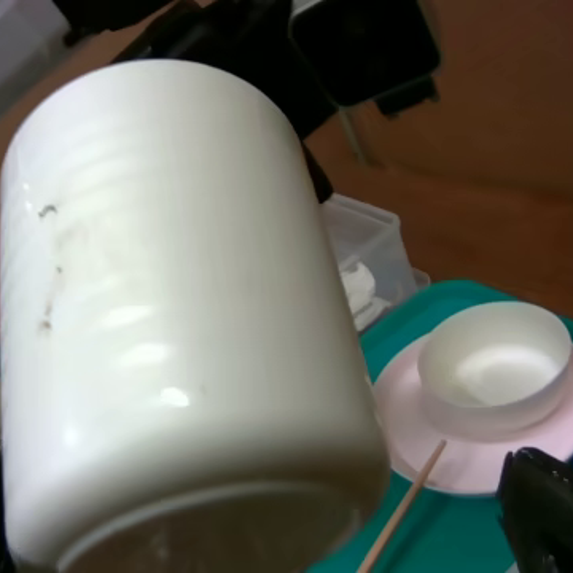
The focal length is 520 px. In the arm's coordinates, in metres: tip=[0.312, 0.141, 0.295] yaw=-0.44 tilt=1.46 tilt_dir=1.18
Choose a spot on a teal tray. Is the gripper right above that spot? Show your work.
Teal tray: at (448, 538)
Where the gripper would land: (256, 473)
Gap right in the picture ≈ 0.007 m
Gap up in the picture ≈ 0.159 m (measured in the arm's xy plane; from this camera angle, the point appears below the landing spot)
Picture right, in the arm's axes = (cos(yaw), sin(yaw)) = (cos(-0.44), sin(-0.44)) = (0.905, -0.426)
Picture up, in the arm's axes = (-sin(yaw), cos(yaw)) = (0.426, 0.905)
Move = gap right · picture right + gap up · picture up = 0.007 · (0.905, -0.426) + 0.159 · (0.426, 0.905) = (0.074, 0.141) m
New position = tip + move = (0.312, 0.141) + (0.074, 0.141) = (0.386, 0.282) m
Length of the move = √(0.074² + 0.141²) = 0.159 m
Lined up (within 0.02 m)? 0.159 ≥ 0.02, so no
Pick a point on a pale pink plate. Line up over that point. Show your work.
Pale pink plate: at (470, 467)
Where the gripper would land: (256, 473)
Gap right in the picture ≈ 0.040 m
Gap up in the picture ≈ 0.208 m
Picture right, in the arm's axes = (cos(yaw), sin(yaw)) = (cos(-0.44), sin(-0.44)) = (0.905, -0.426)
Picture up, in the arm's axes = (-sin(yaw), cos(yaw)) = (0.426, 0.905)
Move = gap right · picture right + gap up · picture up = 0.040 · (0.905, -0.426) + 0.208 · (0.426, 0.905) = (0.125, 0.171) m
New position = tip + move = (0.312, 0.141) + (0.125, 0.171) = (0.437, 0.312) m
Length of the move = √(0.125² + 0.171²) = 0.212 m
Lined up before moving (within 0.02 m)? 0.212 ≥ 0.02, so no
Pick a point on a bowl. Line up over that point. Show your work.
Bowl: at (494, 358)
Where the gripper would land: (256, 473)
Gap right in the picture ≈ 0.098 m
Gap up in the picture ≈ 0.309 m
Picture right, in the arm's axes = (cos(yaw), sin(yaw)) = (cos(-0.44), sin(-0.44)) = (0.905, -0.426)
Picture up, in the arm's axes = (-sin(yaw), cos(yaw)) = (0.426, 0.905)
Move = gap right · picture right + gap up · picture up = 0.098 · (0.905, -0.426) + 0.309 · (0.426, 0.905) = (0.220, 0.238) m
New position = tip + move = (0.312, 0.141) + (0.220, 0.238) = (0.532, 0.379) m
Length of the move = √(0.220² + 0.238²) = 0.324 m
Lined up before moving (within 0.02 m)? 0.324 ≥ 0.02, so no
